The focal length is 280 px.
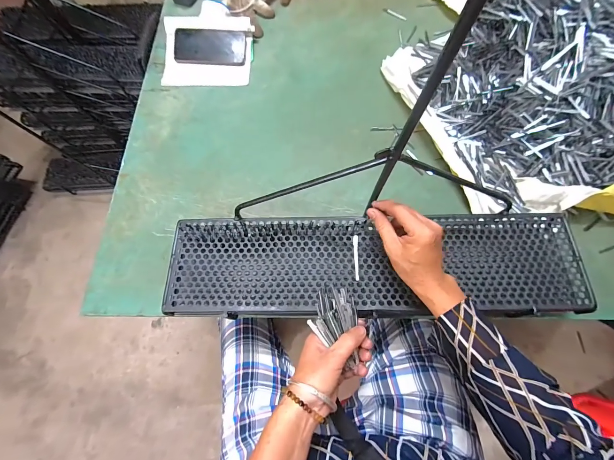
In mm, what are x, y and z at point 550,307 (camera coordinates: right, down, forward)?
(337, 107, 385)

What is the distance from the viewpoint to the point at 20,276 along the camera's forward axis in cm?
116.6

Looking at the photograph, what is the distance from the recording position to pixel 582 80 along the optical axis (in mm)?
535

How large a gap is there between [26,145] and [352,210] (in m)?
1.562

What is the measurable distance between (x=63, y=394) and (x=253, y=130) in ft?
3.910

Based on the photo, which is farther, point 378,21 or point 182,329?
point 182,329

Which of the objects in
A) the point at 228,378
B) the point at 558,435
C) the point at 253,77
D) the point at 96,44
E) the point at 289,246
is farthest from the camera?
the point at 96,44

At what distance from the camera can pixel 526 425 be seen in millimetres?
278

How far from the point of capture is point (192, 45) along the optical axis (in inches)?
25.82

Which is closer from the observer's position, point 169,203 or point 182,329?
point 169,203

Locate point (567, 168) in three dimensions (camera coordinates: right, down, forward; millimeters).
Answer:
(467, -110, 500)

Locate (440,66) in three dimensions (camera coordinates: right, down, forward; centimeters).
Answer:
(9.2, -11.2, 19.3)

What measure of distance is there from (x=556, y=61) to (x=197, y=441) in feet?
4.547

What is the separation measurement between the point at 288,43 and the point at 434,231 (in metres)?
0.605

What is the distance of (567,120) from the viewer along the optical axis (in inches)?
20.18

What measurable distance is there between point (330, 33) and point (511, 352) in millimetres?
740

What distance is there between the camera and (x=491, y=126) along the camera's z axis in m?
0.523

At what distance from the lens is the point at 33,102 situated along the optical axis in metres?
1.050

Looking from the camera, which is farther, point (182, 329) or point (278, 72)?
point (182, 329)

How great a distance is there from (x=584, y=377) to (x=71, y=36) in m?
2.134

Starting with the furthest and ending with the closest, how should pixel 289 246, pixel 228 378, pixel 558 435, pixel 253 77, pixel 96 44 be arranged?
pixel 96 44, pixel 253 77, pixel 228 378, pixel 289 246, pixel 558 435

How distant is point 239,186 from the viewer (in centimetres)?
54.7

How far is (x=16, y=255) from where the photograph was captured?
120.7 centimetres
